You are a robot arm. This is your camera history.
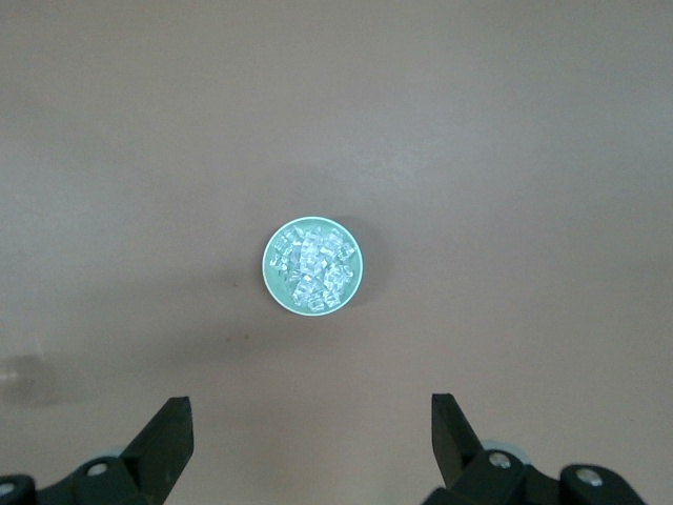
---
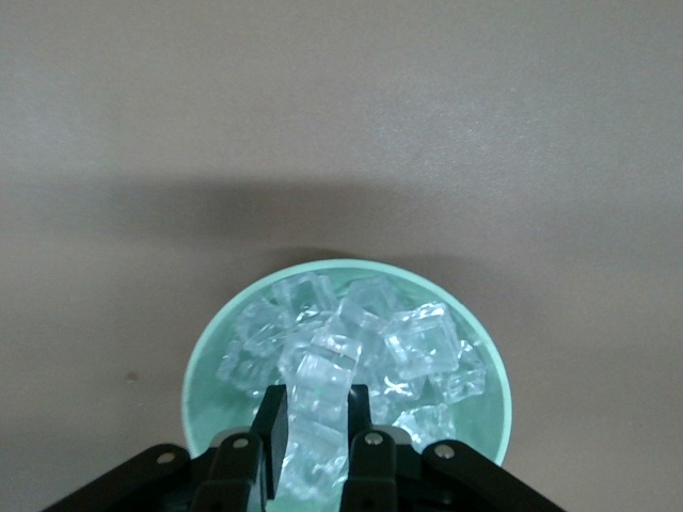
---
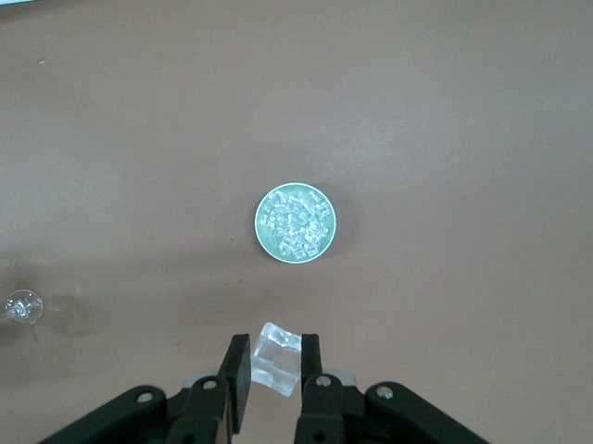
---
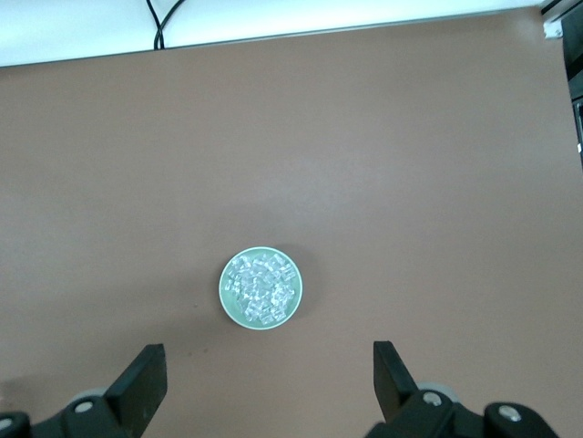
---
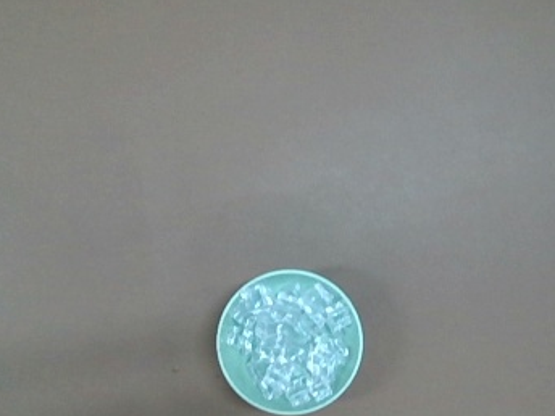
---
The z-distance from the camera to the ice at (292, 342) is 58 centimetres.
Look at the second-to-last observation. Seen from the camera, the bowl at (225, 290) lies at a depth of 58 centimetres.
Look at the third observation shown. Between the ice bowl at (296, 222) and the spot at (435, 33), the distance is 40 centimetres.
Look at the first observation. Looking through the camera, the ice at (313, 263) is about 56 centimetres away.
